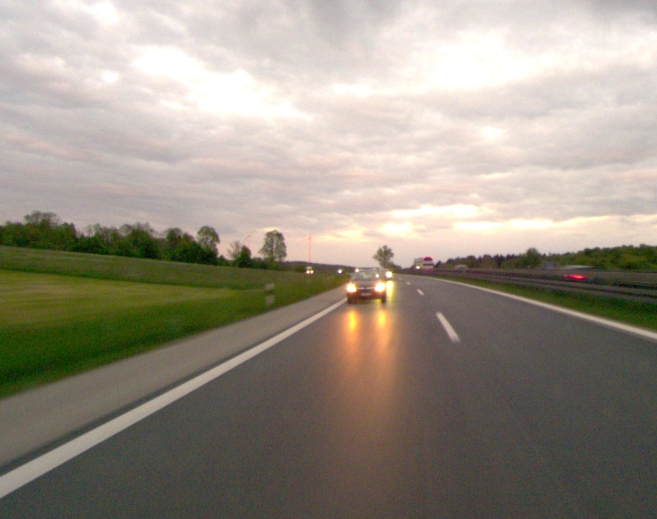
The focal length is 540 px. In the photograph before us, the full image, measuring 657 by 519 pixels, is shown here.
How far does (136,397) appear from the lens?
789 cm

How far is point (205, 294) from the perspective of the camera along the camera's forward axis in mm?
36624

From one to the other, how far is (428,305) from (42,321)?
1335cm

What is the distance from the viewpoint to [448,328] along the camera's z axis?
13525 millimetres

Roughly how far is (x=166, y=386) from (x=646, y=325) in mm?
10090

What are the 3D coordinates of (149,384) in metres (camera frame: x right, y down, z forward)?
(-2.55, 1.89, 8.77)

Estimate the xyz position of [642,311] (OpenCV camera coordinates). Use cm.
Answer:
(850, 139, 1321)

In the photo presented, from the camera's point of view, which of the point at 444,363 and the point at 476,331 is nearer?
the point at 444,363

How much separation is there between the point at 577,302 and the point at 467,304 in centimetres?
432

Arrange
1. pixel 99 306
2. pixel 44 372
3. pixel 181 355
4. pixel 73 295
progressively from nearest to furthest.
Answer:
pixel 44 372 → pixel 181 355 → pixel 99 306 → pixel 73 295

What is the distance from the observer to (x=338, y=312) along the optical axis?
2055 cm

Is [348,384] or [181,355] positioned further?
[181,355]

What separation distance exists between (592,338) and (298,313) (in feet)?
38.9

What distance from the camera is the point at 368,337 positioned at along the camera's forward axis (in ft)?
42.0

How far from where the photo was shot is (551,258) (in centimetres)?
7003

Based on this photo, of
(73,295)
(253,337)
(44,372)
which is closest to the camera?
(44,372)

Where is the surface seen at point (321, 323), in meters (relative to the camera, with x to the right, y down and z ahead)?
(-0.01, 1.92, 16.32)

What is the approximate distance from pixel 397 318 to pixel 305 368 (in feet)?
26.5

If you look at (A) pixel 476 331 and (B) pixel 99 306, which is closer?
(A) pixel 476 331

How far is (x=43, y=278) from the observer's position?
125ft

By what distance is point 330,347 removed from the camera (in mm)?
11351

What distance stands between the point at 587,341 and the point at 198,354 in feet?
25.7

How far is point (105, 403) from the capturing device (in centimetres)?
774
